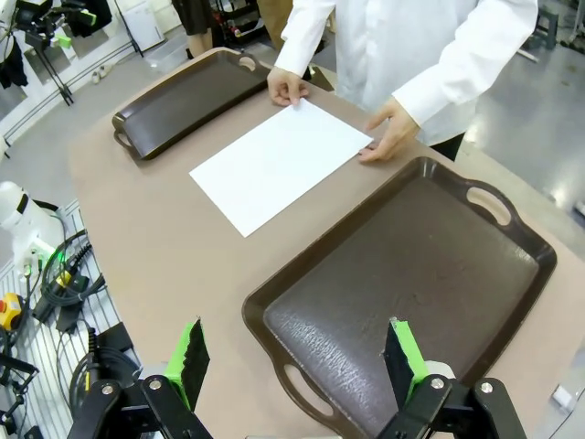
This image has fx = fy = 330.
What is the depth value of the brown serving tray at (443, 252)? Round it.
0.44 metres from the camera.
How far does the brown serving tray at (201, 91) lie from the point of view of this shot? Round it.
About 0.79 metres from the camera.
